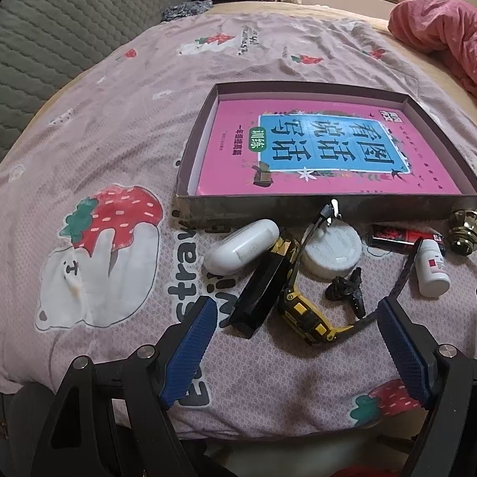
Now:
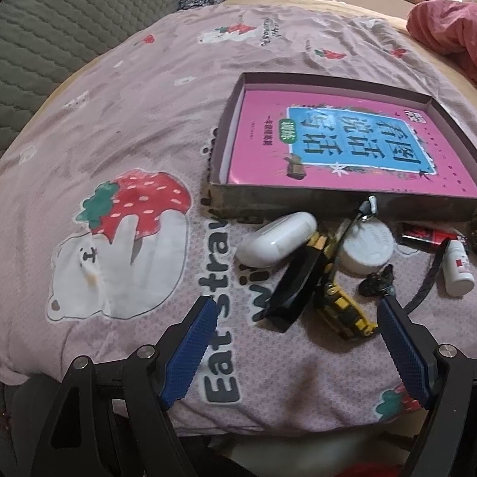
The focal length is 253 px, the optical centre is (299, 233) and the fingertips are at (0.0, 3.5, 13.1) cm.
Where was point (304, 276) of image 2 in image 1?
[267, 282]
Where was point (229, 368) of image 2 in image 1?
[198, 373]
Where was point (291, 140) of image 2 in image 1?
[260, 149]
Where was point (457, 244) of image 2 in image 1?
[431, 243]
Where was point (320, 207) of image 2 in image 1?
[287, 213]
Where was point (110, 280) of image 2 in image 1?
[91, 292]
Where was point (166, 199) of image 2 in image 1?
[140, 213]
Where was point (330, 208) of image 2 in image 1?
[298, 213]
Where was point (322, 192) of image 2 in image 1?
[289, 199]
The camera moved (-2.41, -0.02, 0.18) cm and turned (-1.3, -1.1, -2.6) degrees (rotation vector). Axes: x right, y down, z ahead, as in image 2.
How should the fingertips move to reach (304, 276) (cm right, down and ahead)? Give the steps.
Match in image 1: (267, 282)
Lens distortion: small
Without the rotation = (267, 282) rotated by (1.3, 1.1, 2.6) degrees = (270, 275)
Shift in x = 270 - 304 = -34 px
Pixels from centre = 270 - 299 = -29 px
Depth = (focal length * move right - pixels from centre * move ahead) / shift = (253 * (-2.41) - (-29) * 0.18) / (-34) = (-609.73 - (-5.22)) / (-34) = -604.51 / (-34) = 17.8 cm
Right of the camera = (x - centre x) * depth / focal length = (304 - 299) * 17.8 / 253 = 0.4 cm
Down from the camera = (y - centre y) * depth / focal length = (276 - 233) * 17.8 / 253 = 3.0 cm
From the fingertips = (right, down, depth) - fingertips = (0.4, 3.0, 17.8) - (0.0, 3.5, 13.1) = (0.4, -0.5, 4.7) cm
Between the fingers? no
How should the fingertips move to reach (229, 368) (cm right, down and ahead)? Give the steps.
Match in image 1: (198, 373)
Lens distortion: too large to triangulate
Depth ≈ 14.6 cm
Right of the camera ≈ -4.6 cm
Down from the camera ≈ 9.0 cm
From the fingertips = (right, down, depth) - fingertips = (-4.6, 9.0, 14.6) - (0.0, 3.5, 13.1) = (-4.6, 5.5, 1.5) cm
Between the fingers? no
